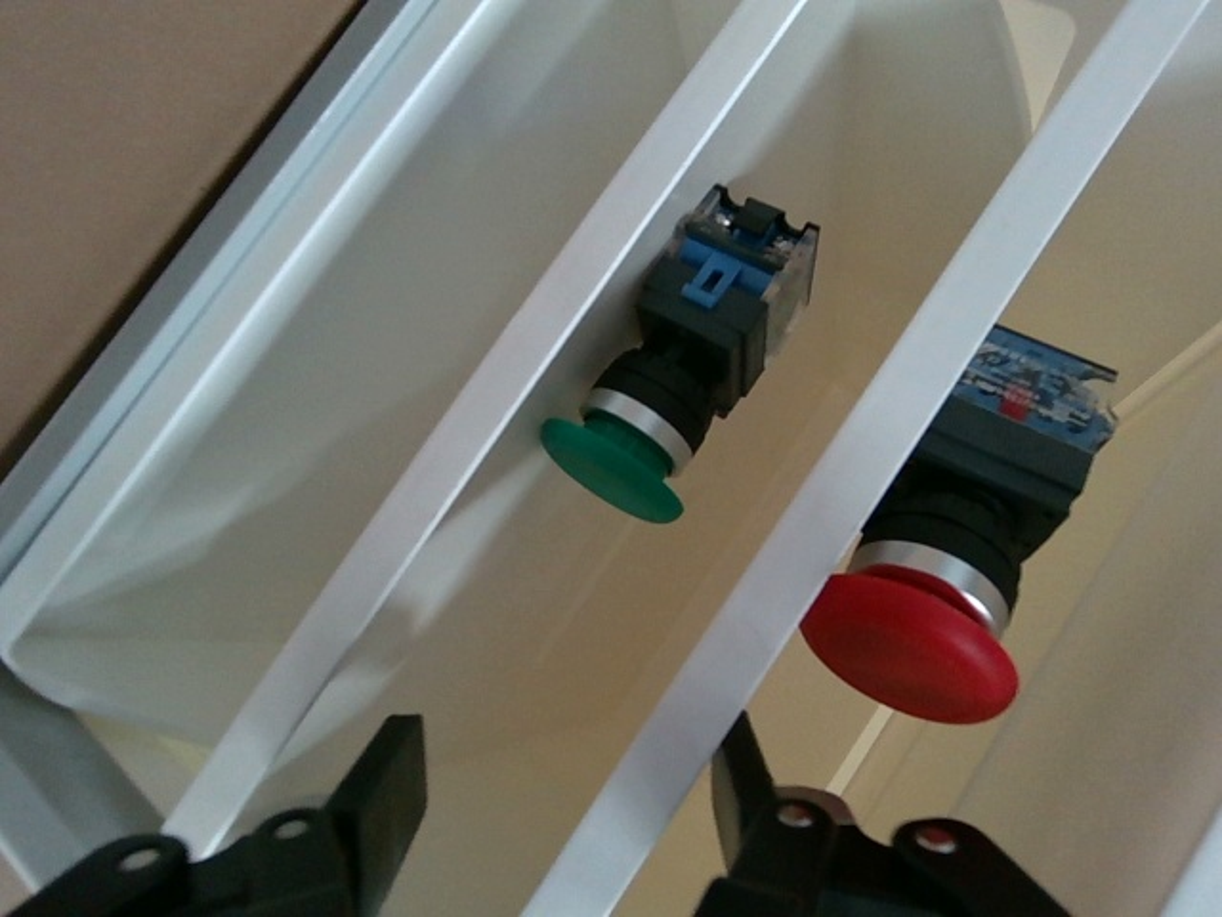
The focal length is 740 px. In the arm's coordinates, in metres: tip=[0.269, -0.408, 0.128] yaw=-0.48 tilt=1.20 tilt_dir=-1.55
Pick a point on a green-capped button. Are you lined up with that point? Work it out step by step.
Green-capped button: at (608, 457)
Going straight down, the gripper lands at: (436, 631)
Gap right in the image ≈ 0.049 m
Gap up in the image ≈ 0.032 m
Image right, in the arm's axes = (cos(yaw), sin(yaw)) = (cos(-0.48), sin(-0.48)) = (0.887, -0.462)
Image up, in the arm's axes = (-sin(yaw), cos(yaw)) = (0.462, 0.887)
Move = gap right × image right + gap up × image up = 0.049 × (0.887, -0.462) + 0.032 × (0.462, 0.887) = (0.058, 0.006) m
Goal = tip + move = (0.269, -0.408) + (0.058, 0.006) = (0.327, -0.402) m
Length of the move = √(0.058² + 0.006²) = 0.058 m
Lined up (within 0.02 m)? 0.058 ≥ 0.02, so no
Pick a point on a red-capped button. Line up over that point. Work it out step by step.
Red-capped button: at (888, 629)
Going straight down, the gripper lands at: (436, 631)
Gap right in the image ≈ 0.043 m
Gap up in the image ≈ 0.053 m
Image right, in the arm's axes = (cos(yaw), sin(yaw)) = (cos(-0.48), sin(-0.48)) = (0.887, -0.462)
Image up, in the arm's axes = (-sin(yaw), cos(yaw)) = (0.462, 0.887)
Move = gap right × image right + gap up × image up = 0.043 × (0.887, -0.462) + 0.053 × (0.462, 0.887) = (0.063, 0.027) m
Goal = tip + move = (0.269, -0.408) + (0.063, 0.027) = (0.332, -0.381) m
Length of the move = √(0.063² + 0.027²) = 0.069 m
Lined up before the move (within 0.02 m)? 0.069 ≥ 0.02, so no
